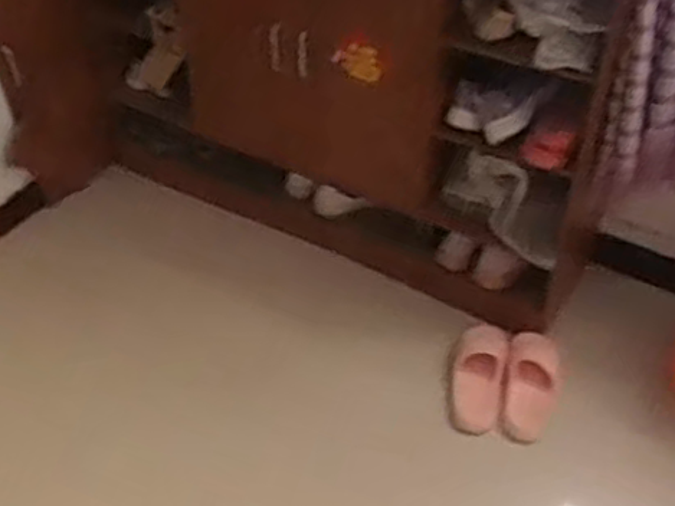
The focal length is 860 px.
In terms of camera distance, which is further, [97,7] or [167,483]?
[97,7]

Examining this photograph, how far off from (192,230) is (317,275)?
30.3cm

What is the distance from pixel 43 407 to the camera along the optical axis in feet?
5.524

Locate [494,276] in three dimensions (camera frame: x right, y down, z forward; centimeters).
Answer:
(31.6, 4.8, 176.1)

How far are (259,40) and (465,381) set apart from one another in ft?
2.650

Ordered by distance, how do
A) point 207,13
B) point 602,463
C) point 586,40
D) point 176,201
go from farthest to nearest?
point 176,201 → point 207,13 → point 602,463 → point 586,40

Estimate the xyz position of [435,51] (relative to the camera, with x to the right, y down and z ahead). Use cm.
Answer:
(17.2, -35.8, 153.2)

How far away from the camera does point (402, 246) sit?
1879mm

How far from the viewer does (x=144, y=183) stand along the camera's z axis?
2.081m

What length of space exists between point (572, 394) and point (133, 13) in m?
1.244

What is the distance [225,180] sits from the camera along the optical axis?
84.20 inches

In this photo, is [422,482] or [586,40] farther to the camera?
[422,482]

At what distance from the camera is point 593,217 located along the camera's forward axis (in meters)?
1.613

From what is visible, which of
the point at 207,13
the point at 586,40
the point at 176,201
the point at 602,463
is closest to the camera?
the point at 586,40

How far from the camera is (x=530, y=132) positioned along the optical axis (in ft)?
4.986

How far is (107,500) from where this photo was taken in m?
1.624

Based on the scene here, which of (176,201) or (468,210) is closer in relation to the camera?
(468,210)

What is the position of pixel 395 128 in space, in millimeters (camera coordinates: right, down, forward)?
(113, -246, 1706)

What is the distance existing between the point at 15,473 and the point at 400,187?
953 mm

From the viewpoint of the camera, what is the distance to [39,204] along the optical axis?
2.044m

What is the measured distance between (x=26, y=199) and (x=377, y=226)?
2.797ft

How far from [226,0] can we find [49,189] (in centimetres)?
67.3

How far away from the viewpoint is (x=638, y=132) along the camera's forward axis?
1469mm
